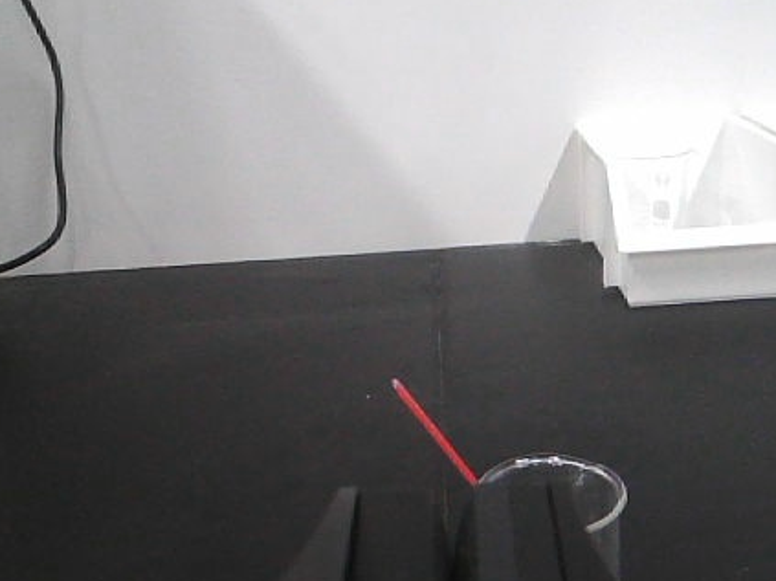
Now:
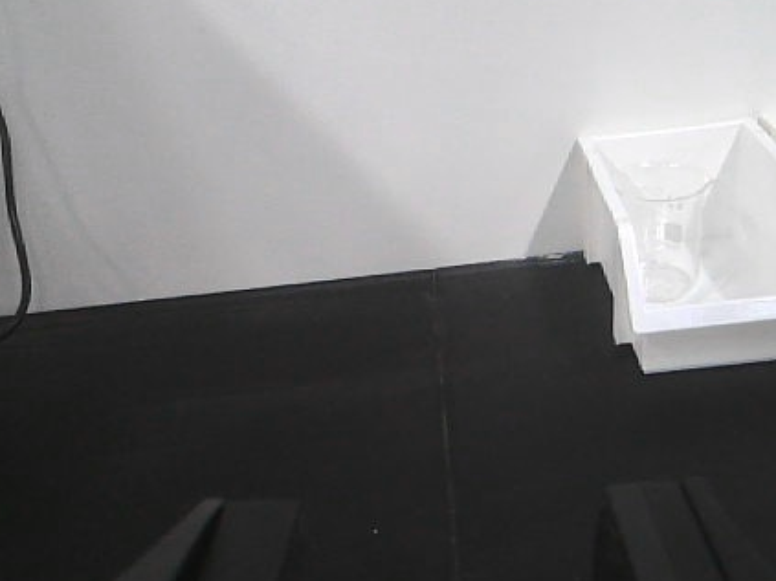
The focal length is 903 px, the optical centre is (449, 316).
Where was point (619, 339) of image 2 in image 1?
[607, 283]
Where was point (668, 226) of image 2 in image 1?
[657, 205]
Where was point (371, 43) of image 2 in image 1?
[392, 27]
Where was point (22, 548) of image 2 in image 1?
[33, 407]
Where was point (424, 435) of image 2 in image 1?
[420, 342]
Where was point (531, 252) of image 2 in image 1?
[530, 236]
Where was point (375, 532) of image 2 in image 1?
[367, 398]
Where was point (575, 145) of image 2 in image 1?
[572, 133]
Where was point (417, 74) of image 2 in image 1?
[431, 58]
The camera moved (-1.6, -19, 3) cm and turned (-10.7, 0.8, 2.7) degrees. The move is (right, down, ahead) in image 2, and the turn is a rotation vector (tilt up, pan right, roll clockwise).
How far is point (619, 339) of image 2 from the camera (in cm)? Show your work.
In image 1: (607, 283)
Lens distortion: small
With the camera's turn undone = (607, 283) rotated by (10.7, -0.8, -2.7) degrees = (592, 104)
Parallax in y = 104 − 339 = -235 px
Pixels from centre = 104 − 316 = -212 px
Depth = (focal length × move down − pixels from centre × move ahead) ÷ parallax = (903 × (-19) − (-212) × 3) ÷ (-235) = (-17157 − (-636)) ÷ (-235) = -16521 ÷ (-235) = 70.3 cm
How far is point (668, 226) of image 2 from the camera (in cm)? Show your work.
In image 1: (657, 205)
Lens distortion: small
With the camera's turn undone = (657, 205) rotated by (10.7, -0.8, -2.7) degrees = (643, 18)
Parallax in y = 18 − 226 = -208 px
Pixels from centre = 18 − 316 = -298 px
Depth = (focal length × move down − pixels from centre × move ahead) ÷ parallax = (903 × (-19) − (-298) × 3) ÷ (-208) = (-17157 − (-894)) ÷ (-208) = -16263 ÷ (-208) = 78.2 cm
